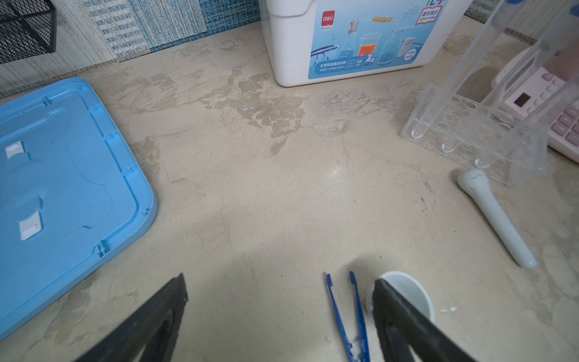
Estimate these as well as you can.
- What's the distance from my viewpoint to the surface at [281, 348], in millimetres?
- Its depth is about 170 mm.
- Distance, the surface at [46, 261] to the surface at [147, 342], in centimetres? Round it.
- I get 23 cm.
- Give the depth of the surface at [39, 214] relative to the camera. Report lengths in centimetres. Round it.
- The depth is 23 cm.
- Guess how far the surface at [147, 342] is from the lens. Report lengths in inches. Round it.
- I'd estimate 3 in.
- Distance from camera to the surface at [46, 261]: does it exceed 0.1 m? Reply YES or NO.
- YES.
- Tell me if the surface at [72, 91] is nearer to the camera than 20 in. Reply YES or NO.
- YES.
